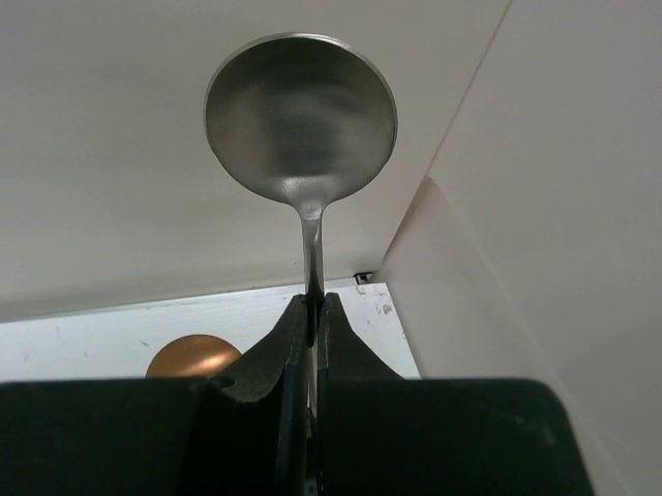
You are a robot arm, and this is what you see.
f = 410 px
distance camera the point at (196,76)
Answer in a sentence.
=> The point at (196,76) sits 0.232 meters from the camera.
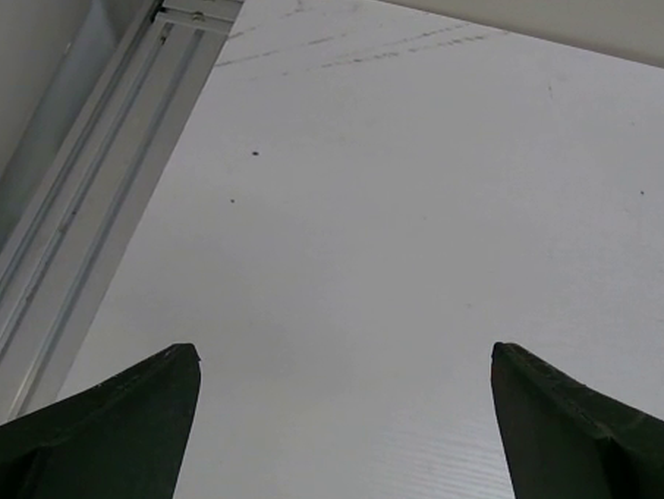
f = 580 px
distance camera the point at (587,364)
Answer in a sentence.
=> The point at (587,364) sits 0.388 meters from the camera.
